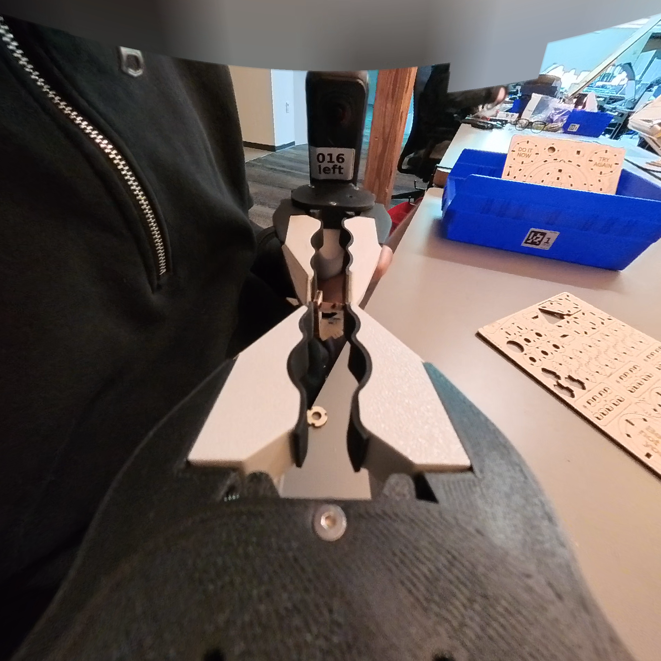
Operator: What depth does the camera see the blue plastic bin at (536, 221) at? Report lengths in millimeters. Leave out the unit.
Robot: 415
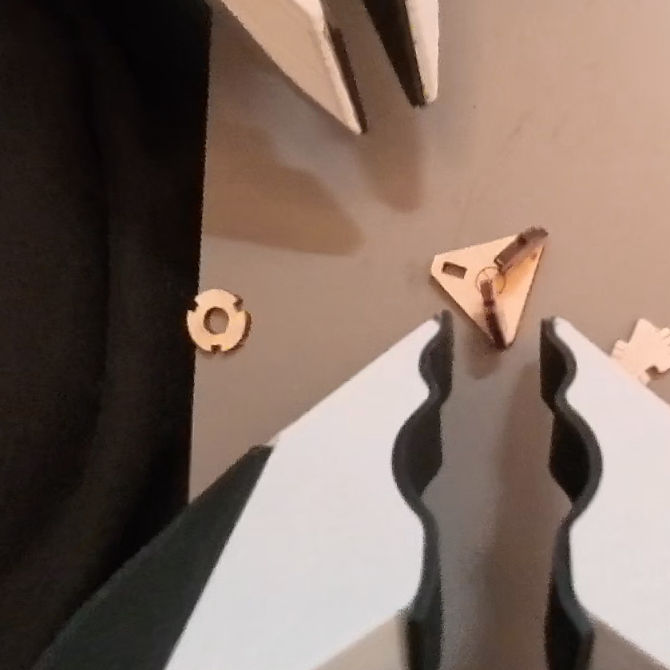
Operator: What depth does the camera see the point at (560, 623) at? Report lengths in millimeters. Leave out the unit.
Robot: 69
